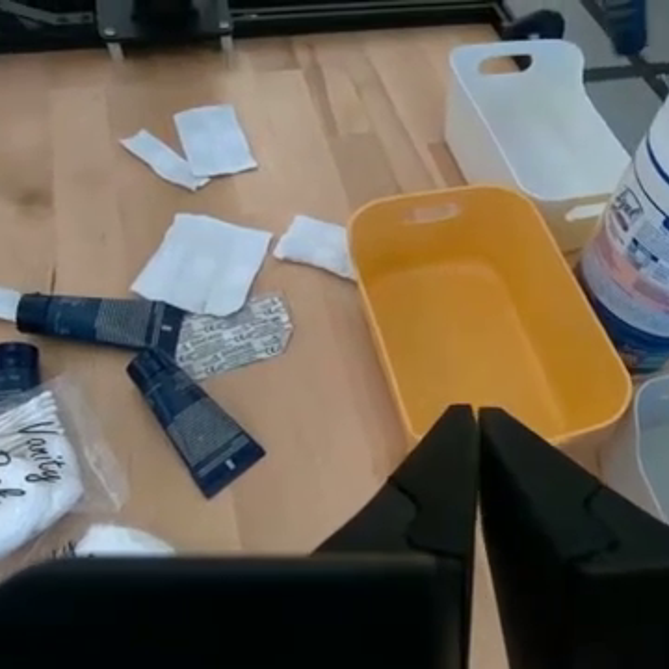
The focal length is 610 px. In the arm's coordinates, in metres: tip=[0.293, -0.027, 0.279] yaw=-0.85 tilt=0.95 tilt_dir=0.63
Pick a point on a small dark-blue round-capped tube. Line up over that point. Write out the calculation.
Small dark-blue round-capped tube: pixel (214, 445)
Spot straight below the gripper: (383, 638)
Error right in the picture ≈ -0.114 m
Error up in the picture ≈ 0.110 m
Picture right, in the arm's axes = (cos(yaw), sin(yaw)) = (cos(-0.85), sin(-0.85)) = (0.660, -0.751)
Picture up, in the arm's axes = (-sin(yaw), cos(yaw)) = (0.751, 0.660)
Move = error right × picture right + error up × picture up = -0.114 × (0.660, -0.751) + 0.110 × (0.751, 0.660) = (0.007, 0.158) m
New position = tip + move = (0.293, -0.027) + (0.007, 0.158) = (0.300, 0.131) m
Length of the move = √(0.007² + 0.158²) = 0.158 m
Already lined up (within 0.02 m)? 0.158 ≥ 0.02, so no
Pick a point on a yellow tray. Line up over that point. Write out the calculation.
Yellow tray: pixel (491, 341)
Spot straight below the gripper: (383, 638)
Error right in the picture ≈ 0.077 m
Error up in the picture ≈ 0.209 m
Picture right, in the arm's axes = (cos(yaw), sin(yaw)) = (cos(-0.85), sin(-0.85)) = (0.660, -0.751)
Picture up, in the arm's axes = (-sin(yaw), cos(yaw)) = (0.751, 0.660)
Move = error right × picture right + error up × picture up = 0.077 × (0.660, -0.751) + 0.209 × (0.751, 0.660) = (0.208, 0.080) m
New position = tip + move = (0.293, -0.027) + (0.208, 0.080) = (0.501, 0.053) m
Length of the move = √(0.208² + 0.080²) = 0.223 m
Already lined up (within 0.02 m)? 0.223 ≥ 0.02, so no
